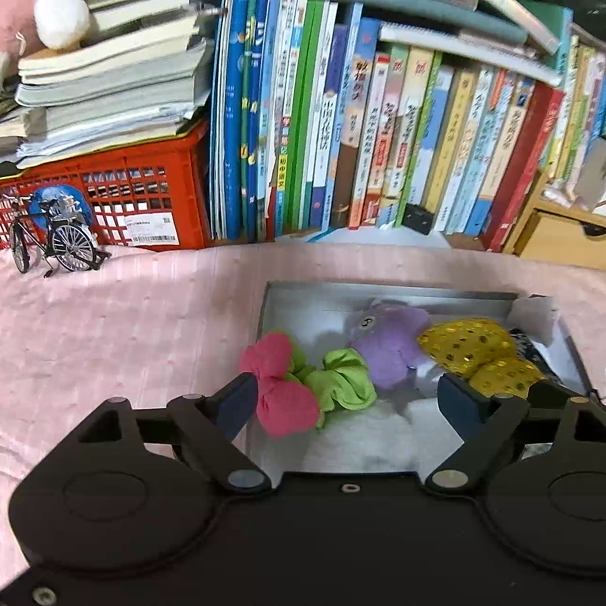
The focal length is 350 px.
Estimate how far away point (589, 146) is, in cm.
37.0
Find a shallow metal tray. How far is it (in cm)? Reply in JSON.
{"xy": [277, 303], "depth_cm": 30.5}
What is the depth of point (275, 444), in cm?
20.5
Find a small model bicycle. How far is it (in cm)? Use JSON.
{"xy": [53, 243], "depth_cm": 28.0}
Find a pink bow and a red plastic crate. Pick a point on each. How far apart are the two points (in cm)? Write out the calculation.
Pink bow: at (277, 392), depth ≈ 19.3 cm
Red plastic crate: at (133, 205), depth ≈ 29.9 cm
Offset across the image ≈ 23.3 cm
Depth offset = 29.9 − 19.3 = 10.6 cm
Straight-line distance = √(offset across the image² + depth offset²) = √(23.3² + 10.6²) = 25.6 cm
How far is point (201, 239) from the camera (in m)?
0.338
